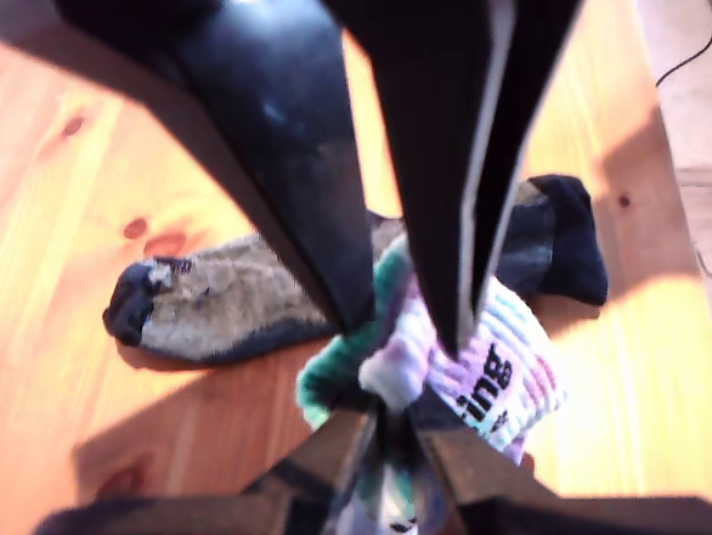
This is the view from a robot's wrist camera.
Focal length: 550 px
Length of the straight line joining the cuff at (499, 373) and the point at (146, 480)? Answer in a sentence. Answer: From the cuff at (499, 373) to the point at (146, 480) it is 20.6 cm.
Which lies at the greater depth: the cuff at (499, 373) or the point at (334, 226)? Answer in a sentence. Answer: Of the two, the cuff at (499, 373) and the point at (334, 226), the farther is the cuff at (499, 373).
I want to know how far the point at (109, 286) is from the camera. Answer in a sentence. Answer: Measured from the camera, the point at (109, 286) is 33.1 cm away.
is the point at (298, 249) closer than 7 cm to the camera
Return a boolean. Answer: False
